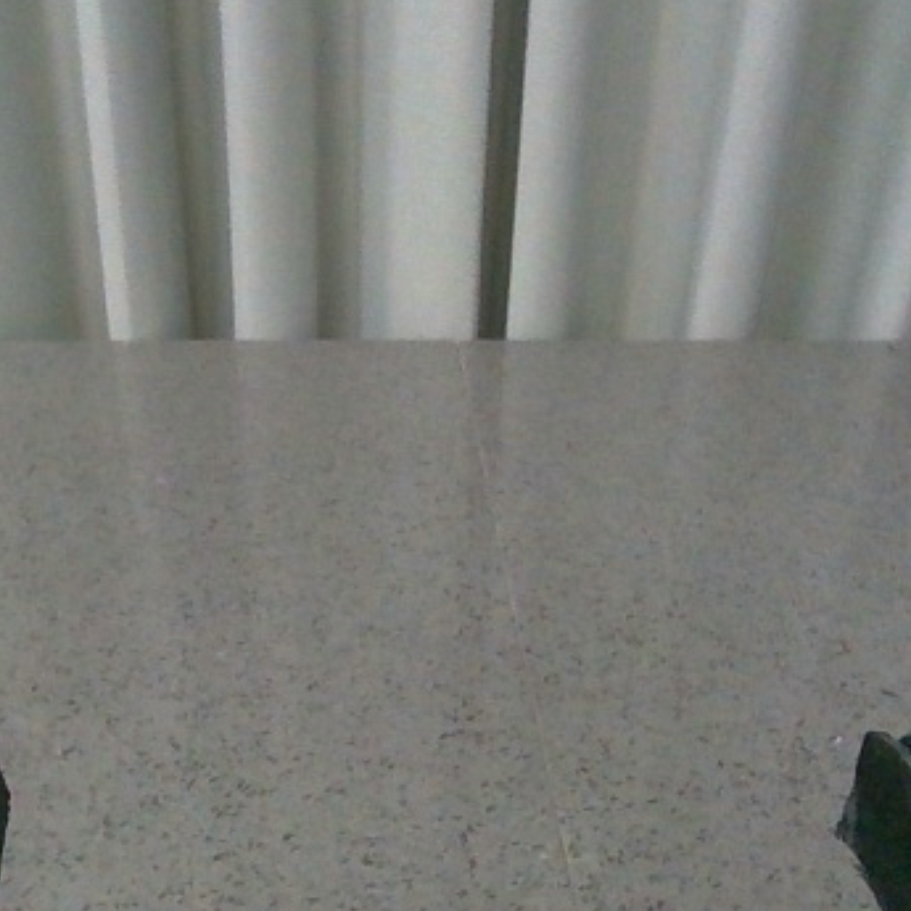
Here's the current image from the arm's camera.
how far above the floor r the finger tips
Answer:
15.9 cm.
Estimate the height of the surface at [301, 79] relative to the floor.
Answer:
15.2 cm.
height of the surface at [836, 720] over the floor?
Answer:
0.0 cm.
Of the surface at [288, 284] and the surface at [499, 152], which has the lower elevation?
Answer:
The surface at [288, 284].
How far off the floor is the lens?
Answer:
22.9 cm.
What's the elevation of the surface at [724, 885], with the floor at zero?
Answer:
0.0 cm.
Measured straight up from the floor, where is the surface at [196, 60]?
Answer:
16.1 cm.
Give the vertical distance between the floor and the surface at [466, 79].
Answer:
15.3 cm.
